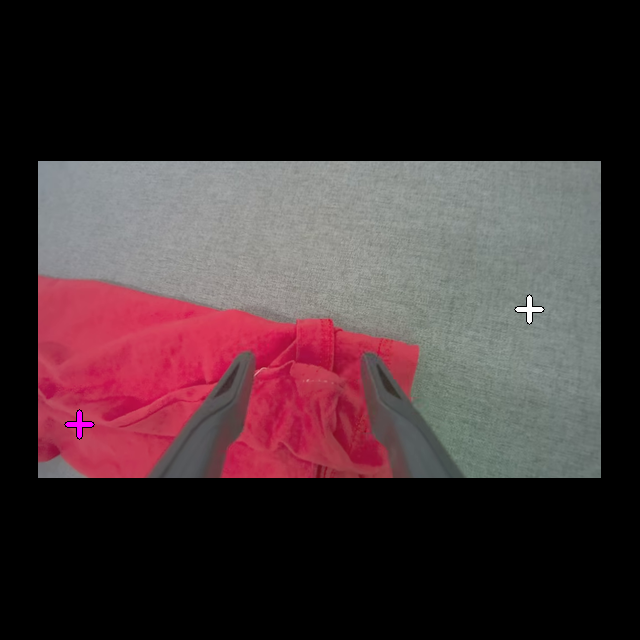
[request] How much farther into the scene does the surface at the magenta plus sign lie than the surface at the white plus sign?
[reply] 2.1 cm
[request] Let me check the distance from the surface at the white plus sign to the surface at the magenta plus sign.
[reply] 26.0 cm
